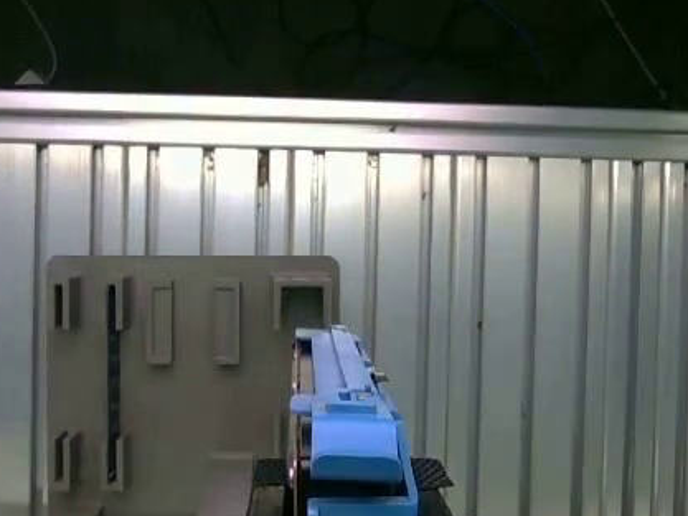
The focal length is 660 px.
Question: Is the disk at (347, 403) or is the holder at (192, 379) the farther one from the camera?
Answer: holder

Question: pixel (93, 347) or pixel (515, 61) nearer to camera
Answer: pixel (93, 347)

Question: Tell me if pixel (609, 419) is beyond 10 inches from the camera. Answer yes or no.
Answer: yes

